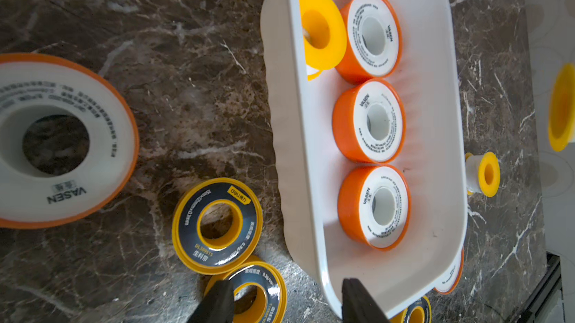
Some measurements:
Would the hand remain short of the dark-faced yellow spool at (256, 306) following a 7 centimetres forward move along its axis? no
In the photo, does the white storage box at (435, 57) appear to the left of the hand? no
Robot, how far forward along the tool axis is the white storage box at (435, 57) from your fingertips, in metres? 0.156 metres
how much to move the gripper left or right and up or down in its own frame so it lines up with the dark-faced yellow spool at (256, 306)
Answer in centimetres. 2.1 centimetres left, 7.8 centimetres down
